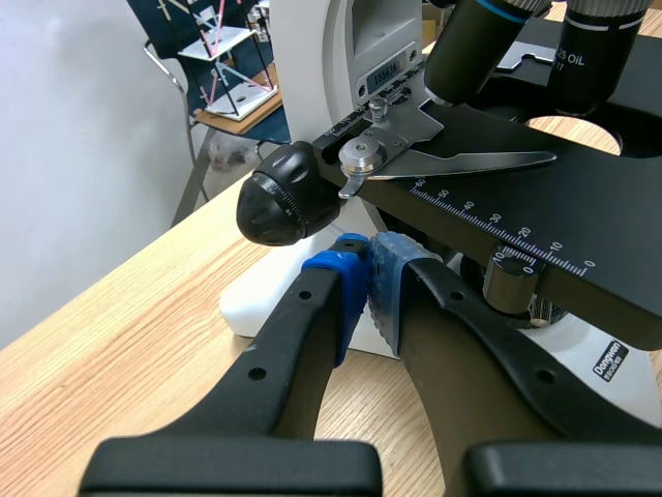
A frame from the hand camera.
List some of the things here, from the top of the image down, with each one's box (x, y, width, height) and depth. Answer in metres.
- chair: [127, 0, 164, 201], 1.046 m
- white microscope: [220, 0, 442, 427], 0.183 m
- white model structure: [157, 0, 121, 121], 1.079 m

